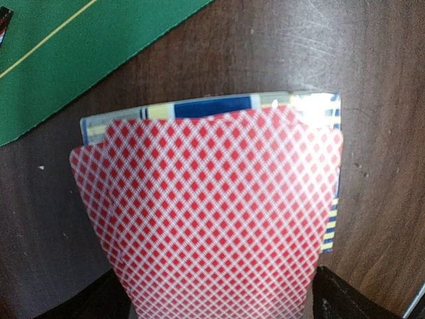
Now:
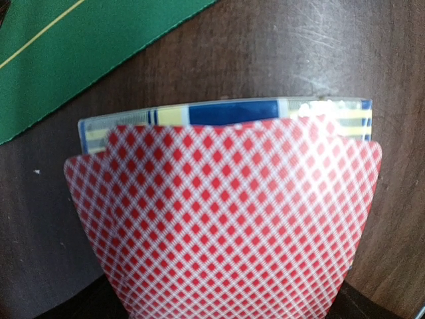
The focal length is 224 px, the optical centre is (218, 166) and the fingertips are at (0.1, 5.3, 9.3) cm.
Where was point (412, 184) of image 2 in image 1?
[393, 172]
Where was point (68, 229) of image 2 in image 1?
[70, 218]
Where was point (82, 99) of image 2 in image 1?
[82, 100]
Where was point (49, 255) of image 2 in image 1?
[52, 247]
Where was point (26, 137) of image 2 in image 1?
[31, 136]
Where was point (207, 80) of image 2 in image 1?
[192, 81]
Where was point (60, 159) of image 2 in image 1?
[63, 155]
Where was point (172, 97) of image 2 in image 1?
[162, 97]
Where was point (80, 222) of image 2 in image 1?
[83, 204]
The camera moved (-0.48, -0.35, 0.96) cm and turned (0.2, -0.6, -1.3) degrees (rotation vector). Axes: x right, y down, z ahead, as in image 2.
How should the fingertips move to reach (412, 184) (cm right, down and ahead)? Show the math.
Same point in image 1: (393, 172)
Lens distortion: too large to triangulate
Estimated depth ≈ 8.5 cm
Right of the camera ≈ 10.1 cm
Down from the camera ≈ 0.9 cm
From the fingertips = (right, down, depth) - fingertips = (10.1, 0.9, 8.5) - (0.1, 5.3, 9.3) = (10.0, -4.4, -0.8) cm
Between the fingers? no
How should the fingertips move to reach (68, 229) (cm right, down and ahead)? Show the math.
Same point in image 1: (70, 218)
Lens distortion: too large to triangulate
Estimated depth ≈ 8.8 cm
Right of the camera ≈ -7.2 cm
Down from the camera ≈ 3.0 cm
From the fingertips = (right, down, depth) - fingertips = (-7.2, 3.0, 8.8) - (0.1, 5.3, 9.3) = (-7.3, -2.3, -0.5) cm
Between the fingers? no
